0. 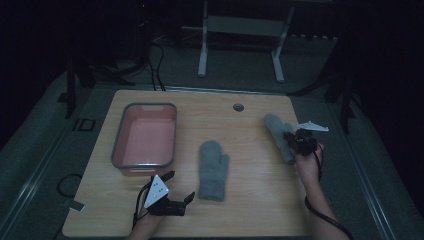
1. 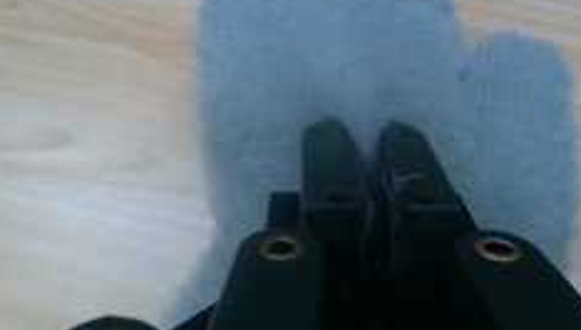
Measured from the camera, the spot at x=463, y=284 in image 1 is seven centimetres away.
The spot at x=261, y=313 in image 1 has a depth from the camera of six centimetres.
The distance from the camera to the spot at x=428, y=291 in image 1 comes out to eight centimetres.
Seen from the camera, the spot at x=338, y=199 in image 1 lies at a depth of eight centimetres.
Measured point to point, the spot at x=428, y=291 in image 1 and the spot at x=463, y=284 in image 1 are one centimetre apart.
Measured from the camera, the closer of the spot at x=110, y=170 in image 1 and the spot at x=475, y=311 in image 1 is the spot at x=475, y=311 in image 1.
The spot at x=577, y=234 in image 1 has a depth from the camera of eighteen centimetres.
